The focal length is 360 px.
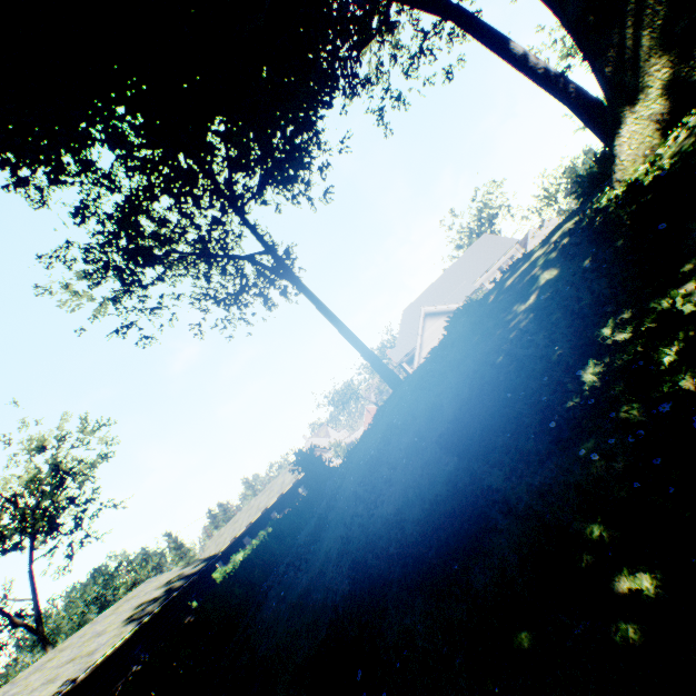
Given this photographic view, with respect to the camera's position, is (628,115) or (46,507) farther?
(46,507)

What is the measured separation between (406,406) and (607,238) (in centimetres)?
597

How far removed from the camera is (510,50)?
483 inches

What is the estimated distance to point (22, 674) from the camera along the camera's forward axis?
62.1 feet

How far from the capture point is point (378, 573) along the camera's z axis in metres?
5.47

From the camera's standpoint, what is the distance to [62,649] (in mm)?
20099

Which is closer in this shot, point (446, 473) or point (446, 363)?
point (446, 473)

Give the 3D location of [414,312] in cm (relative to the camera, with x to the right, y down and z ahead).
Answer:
(899, -470, 4826)

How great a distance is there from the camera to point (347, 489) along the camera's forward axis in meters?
10.2

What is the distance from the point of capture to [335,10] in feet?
44.0

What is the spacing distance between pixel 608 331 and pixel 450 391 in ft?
11.3

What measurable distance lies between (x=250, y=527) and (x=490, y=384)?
48.6m

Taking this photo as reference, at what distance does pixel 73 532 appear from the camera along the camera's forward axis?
34.2 m

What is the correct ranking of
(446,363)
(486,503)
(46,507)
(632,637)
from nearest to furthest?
(632,637) < (486,503) < (446,363) < (46,507)

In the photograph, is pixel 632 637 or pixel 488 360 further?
pixel 488 360

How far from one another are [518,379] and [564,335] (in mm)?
923

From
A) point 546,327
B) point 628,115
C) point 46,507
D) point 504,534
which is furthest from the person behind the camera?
point 46,507

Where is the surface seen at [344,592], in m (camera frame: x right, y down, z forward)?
(-0.07, 4.23, 6.15)

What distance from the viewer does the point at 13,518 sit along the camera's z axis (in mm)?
27761

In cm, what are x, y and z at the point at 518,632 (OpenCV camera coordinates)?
(151, 251, 313)

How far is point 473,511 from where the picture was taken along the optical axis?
4.60 meters

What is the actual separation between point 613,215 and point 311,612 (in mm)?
8942

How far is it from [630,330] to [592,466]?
1.75m
